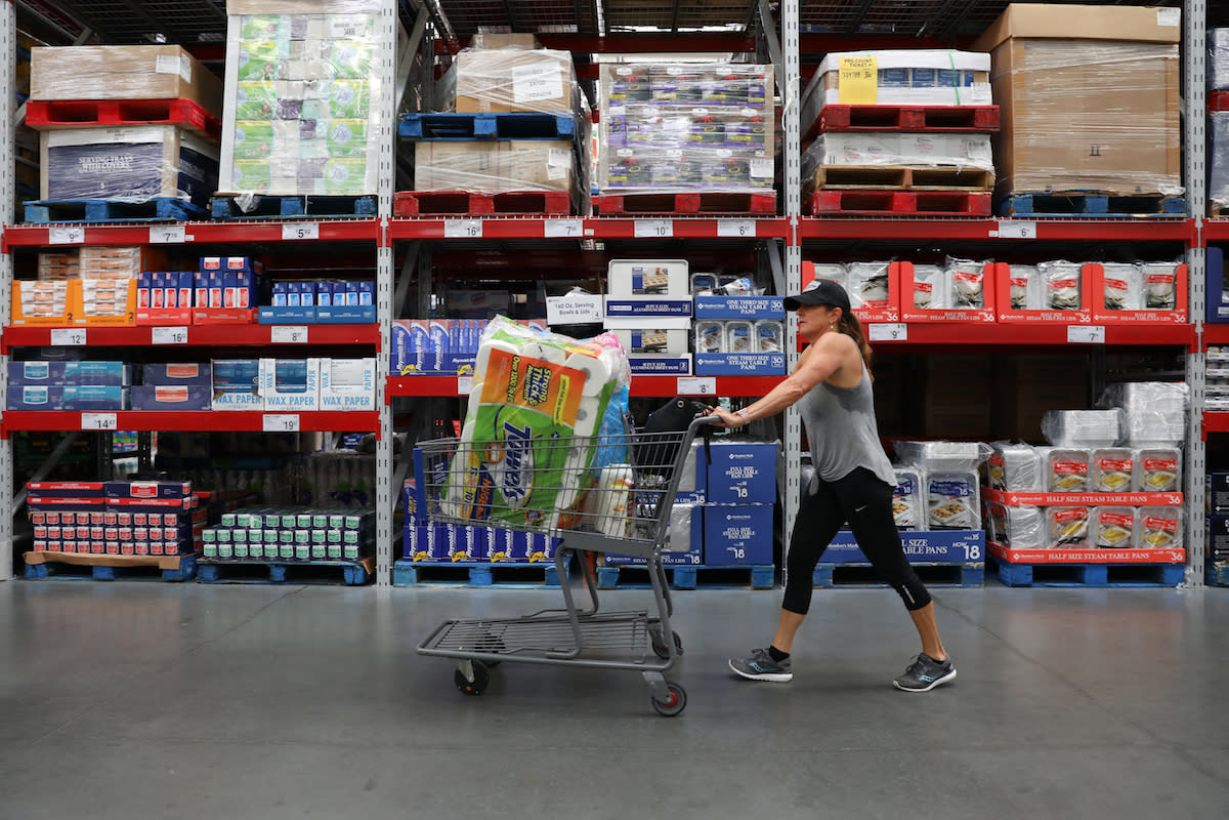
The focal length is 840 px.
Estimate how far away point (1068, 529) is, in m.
5.617
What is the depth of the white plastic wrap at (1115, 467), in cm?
561.3
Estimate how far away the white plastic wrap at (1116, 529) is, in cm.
562.9
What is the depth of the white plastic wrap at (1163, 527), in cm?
563.3
